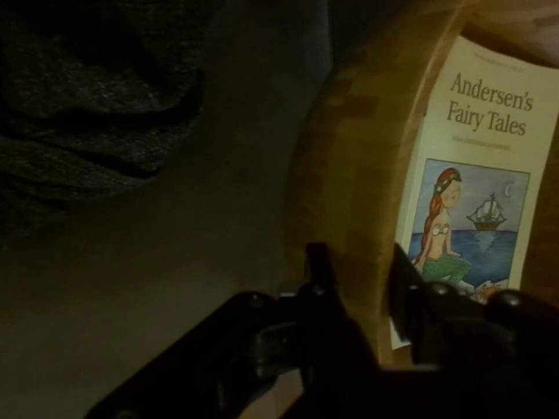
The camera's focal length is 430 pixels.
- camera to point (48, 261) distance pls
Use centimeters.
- 35.5 cm.
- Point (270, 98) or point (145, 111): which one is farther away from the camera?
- Point (270, 98).
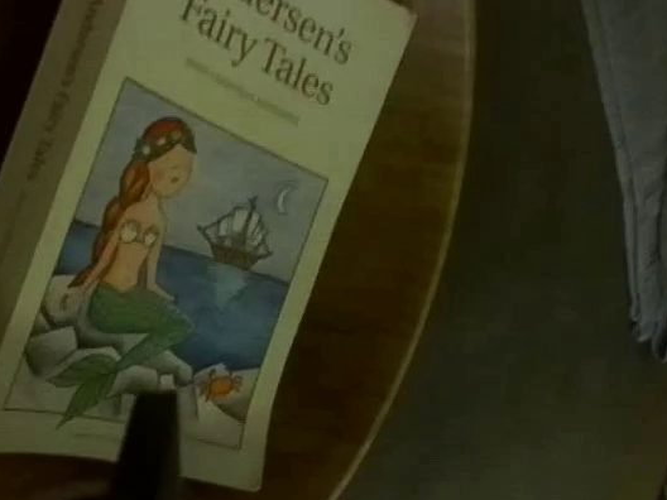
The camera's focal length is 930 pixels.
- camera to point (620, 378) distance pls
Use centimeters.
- 62.6 cm.
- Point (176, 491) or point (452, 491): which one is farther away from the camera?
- Point (452, 491).
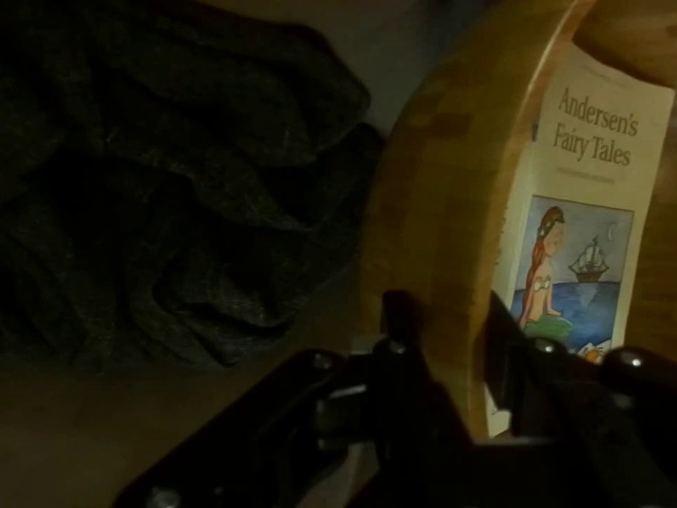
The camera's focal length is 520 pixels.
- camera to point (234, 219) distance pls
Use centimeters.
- 43.5 cm.
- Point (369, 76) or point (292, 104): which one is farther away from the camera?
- Point (369, 76).
